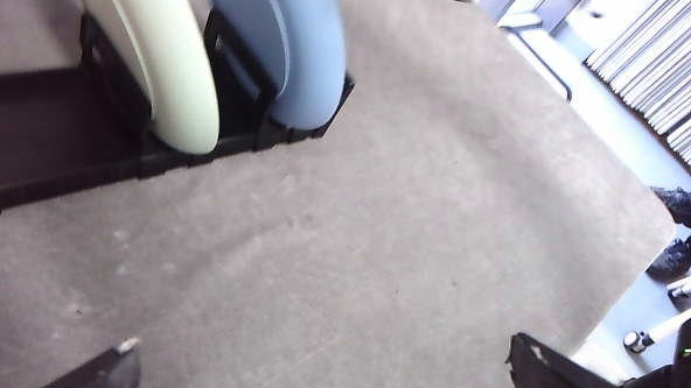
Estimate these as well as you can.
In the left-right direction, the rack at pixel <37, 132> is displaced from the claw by 22.7 centimetres left.
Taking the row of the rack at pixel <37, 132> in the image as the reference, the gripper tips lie below it.
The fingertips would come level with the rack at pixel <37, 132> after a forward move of 31.2 centimetres.
